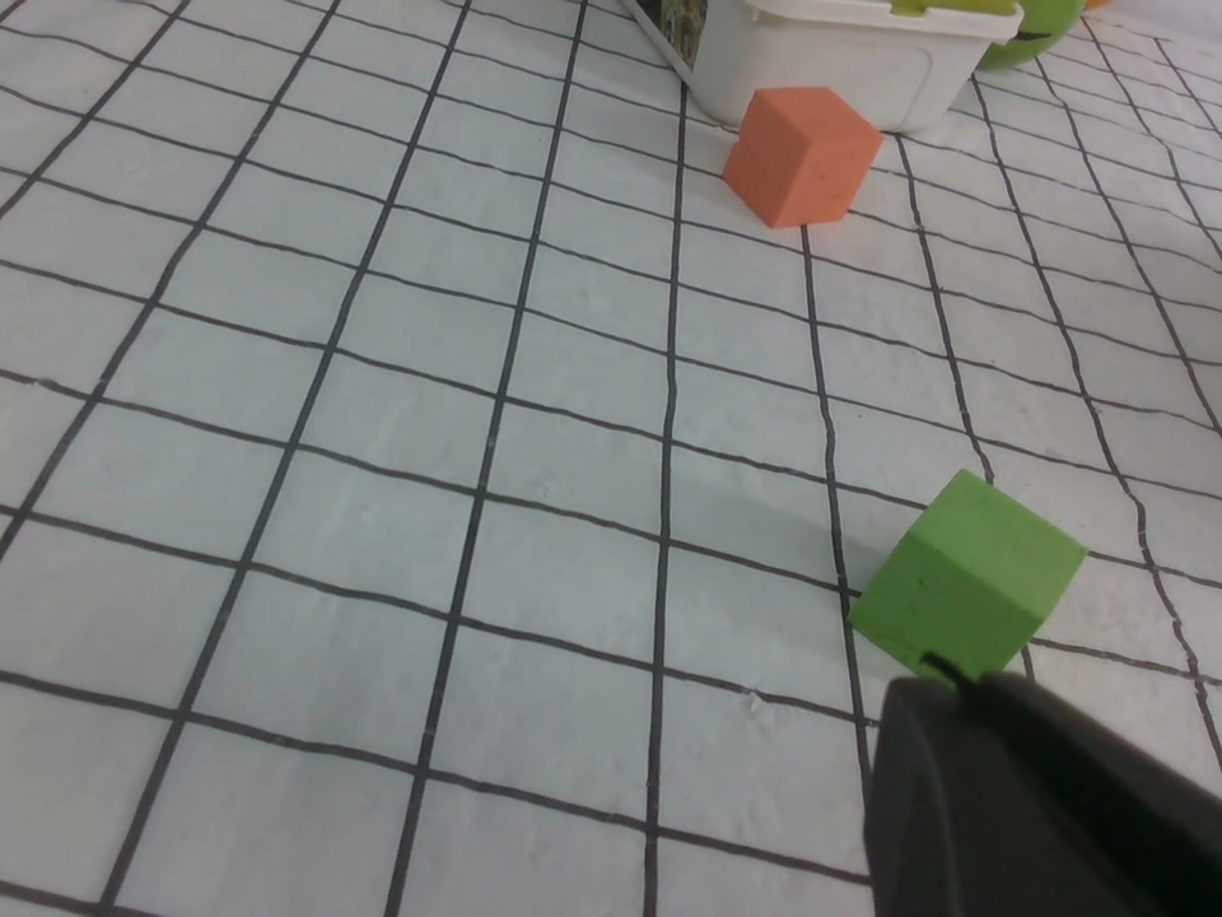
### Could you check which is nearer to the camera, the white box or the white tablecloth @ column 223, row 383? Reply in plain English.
That's the white tablecloth.

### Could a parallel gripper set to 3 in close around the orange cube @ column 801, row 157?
yes

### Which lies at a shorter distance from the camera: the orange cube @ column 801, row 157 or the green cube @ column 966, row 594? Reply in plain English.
the green cube

